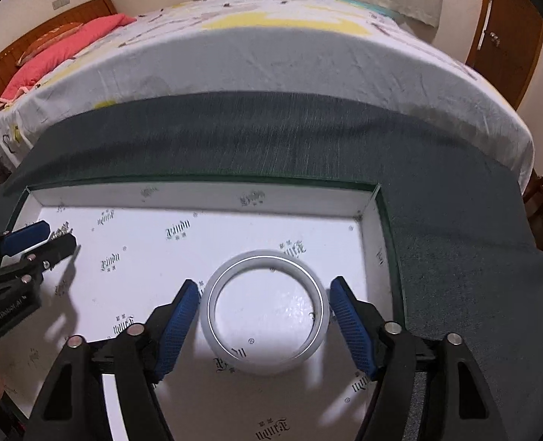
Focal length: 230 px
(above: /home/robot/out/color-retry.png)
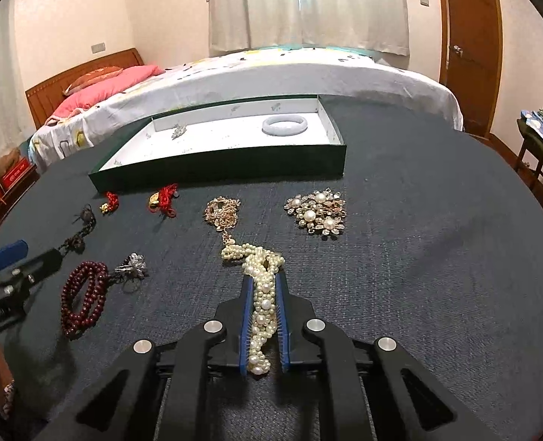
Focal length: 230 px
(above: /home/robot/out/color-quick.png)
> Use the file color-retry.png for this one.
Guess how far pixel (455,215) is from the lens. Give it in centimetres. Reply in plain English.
Its depth is about 16.6 cm.
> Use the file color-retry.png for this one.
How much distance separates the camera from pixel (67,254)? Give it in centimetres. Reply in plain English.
Maybe 12.3 cm.
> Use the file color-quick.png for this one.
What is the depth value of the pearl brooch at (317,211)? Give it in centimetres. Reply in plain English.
Its depth is about 18.2 cm.
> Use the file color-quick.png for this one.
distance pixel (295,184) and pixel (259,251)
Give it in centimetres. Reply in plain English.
About 9.2 cm.
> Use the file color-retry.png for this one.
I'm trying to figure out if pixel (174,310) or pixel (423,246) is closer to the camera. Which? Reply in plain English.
Pixel (174,310), it seems.
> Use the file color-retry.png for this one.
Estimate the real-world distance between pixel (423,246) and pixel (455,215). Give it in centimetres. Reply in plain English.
~6.4 cm
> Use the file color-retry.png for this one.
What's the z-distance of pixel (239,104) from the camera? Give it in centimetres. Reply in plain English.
Somewhere near 24.8 cm.
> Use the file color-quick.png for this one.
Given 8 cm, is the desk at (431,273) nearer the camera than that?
No.
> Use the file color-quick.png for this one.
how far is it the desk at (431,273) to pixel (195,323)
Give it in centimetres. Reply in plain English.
16.7 cm
